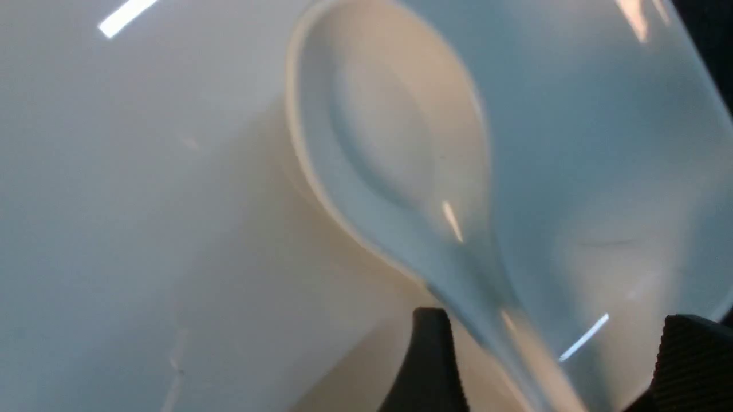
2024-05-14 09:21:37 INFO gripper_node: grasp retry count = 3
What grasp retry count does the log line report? 3 retries
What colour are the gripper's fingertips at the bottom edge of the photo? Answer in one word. Black
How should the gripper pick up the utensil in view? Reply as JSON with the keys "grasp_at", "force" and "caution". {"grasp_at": "the handle", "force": "gentle but firm", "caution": "the surface looks smooth and glossy, so it may slip"}
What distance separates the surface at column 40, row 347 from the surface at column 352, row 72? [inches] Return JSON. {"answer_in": 3.4}
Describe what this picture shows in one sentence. A blurry close-up shows a pale, glossy spoon resting on a smooth, light-coloured surface, with two dark gripper fingertips near its handle.
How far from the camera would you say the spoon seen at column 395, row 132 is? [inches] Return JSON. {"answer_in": 4.8}
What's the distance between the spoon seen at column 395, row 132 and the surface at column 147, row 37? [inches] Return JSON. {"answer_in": 2.2}
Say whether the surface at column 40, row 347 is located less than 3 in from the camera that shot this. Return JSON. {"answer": false}
